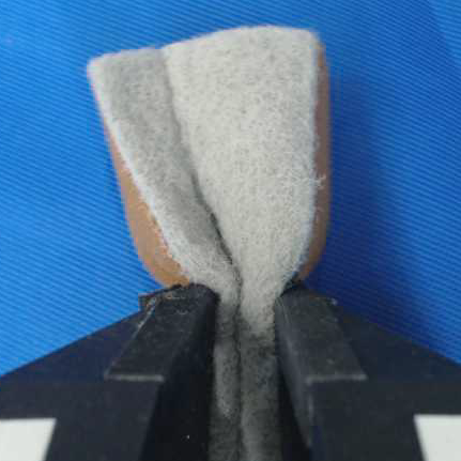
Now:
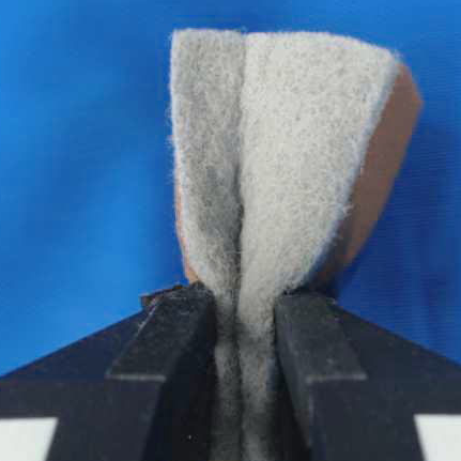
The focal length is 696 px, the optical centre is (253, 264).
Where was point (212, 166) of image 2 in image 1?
moved
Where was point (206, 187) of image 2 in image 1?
moved
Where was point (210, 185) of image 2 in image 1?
moved
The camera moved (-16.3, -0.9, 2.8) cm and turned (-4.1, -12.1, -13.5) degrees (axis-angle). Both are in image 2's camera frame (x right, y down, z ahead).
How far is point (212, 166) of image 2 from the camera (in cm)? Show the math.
Same point in image 1: it moved, so can't triangulate
Depth by eye ≈ 15.3 cm
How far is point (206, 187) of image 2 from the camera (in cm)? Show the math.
Same point in image 1: it moved, so can't triangulate
Depth by eye ≈ 15.3 cm
